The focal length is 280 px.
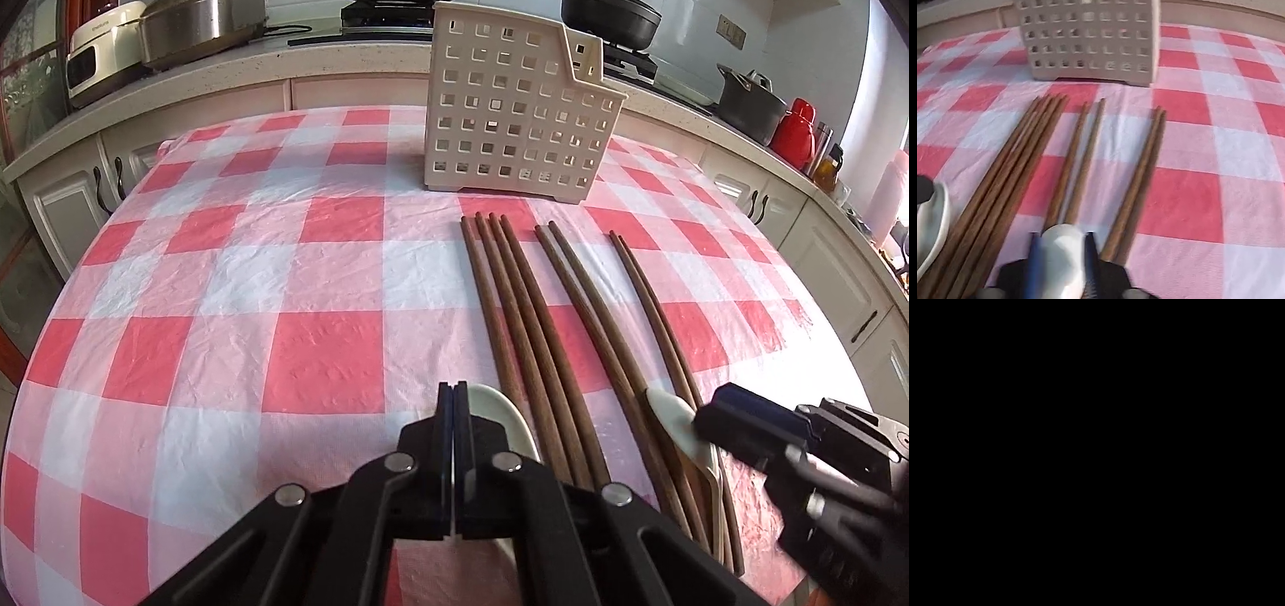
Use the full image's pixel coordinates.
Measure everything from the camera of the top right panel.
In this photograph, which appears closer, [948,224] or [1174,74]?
[948,224]

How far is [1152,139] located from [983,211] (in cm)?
13.8

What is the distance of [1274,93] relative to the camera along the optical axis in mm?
282

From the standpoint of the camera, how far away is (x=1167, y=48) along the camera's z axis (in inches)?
14.73

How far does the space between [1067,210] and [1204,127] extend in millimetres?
141

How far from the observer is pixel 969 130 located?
25.4cm

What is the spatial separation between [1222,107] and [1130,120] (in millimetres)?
97

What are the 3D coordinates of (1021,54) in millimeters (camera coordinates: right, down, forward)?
(-115, -146, 394)

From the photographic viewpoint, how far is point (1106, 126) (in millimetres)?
240

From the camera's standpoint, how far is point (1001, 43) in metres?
0.45

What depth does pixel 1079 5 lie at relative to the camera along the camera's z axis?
0.796ft

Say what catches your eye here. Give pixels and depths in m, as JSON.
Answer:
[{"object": "cream perforated utensil basket", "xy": [1089, 25], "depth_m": 0.255}]

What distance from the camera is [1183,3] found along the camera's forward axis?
0.43 meters

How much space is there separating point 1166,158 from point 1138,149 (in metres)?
0.02

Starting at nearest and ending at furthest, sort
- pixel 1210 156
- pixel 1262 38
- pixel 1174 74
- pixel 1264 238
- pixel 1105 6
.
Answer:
pixel 1264 238 → pixel 1210 156 → pixel 1105 6 → pixel 1174 74 → pixel 1262 38

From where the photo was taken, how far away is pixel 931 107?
11.91 inches

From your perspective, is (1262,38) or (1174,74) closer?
(1174,74)

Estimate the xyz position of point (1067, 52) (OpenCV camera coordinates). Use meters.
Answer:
(-0.032, -0.103, 0.282)
